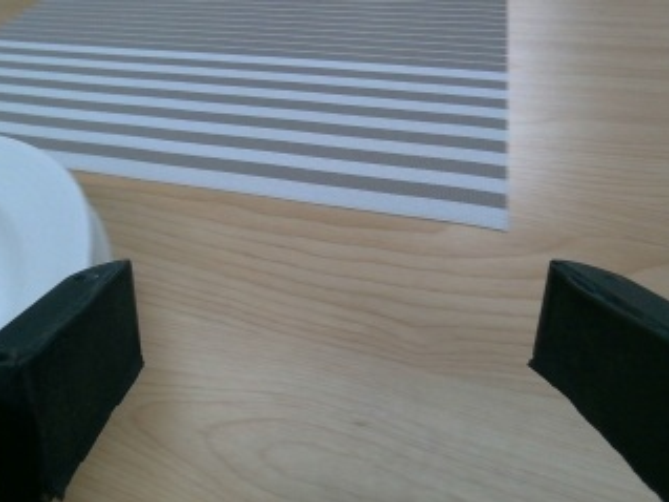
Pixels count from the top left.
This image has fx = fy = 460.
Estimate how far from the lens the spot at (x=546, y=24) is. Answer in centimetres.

36 centimetres.

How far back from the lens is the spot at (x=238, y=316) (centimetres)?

19 centimetres.

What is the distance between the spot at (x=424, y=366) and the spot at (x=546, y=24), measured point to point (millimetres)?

312 millimetres.

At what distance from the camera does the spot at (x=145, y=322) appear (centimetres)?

19 centimetres.

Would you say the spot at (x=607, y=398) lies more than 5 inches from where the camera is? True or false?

False.

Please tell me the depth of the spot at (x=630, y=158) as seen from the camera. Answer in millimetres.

255 millimetres.

